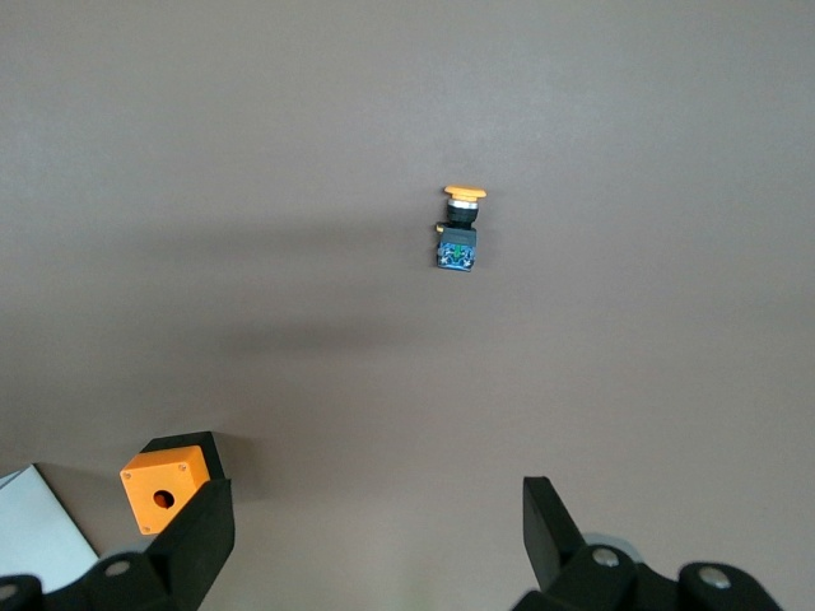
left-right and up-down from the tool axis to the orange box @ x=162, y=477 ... Left 23.5 centimeters, then down 14.9 centimeters
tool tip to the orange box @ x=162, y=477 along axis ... 31.4 centimeters
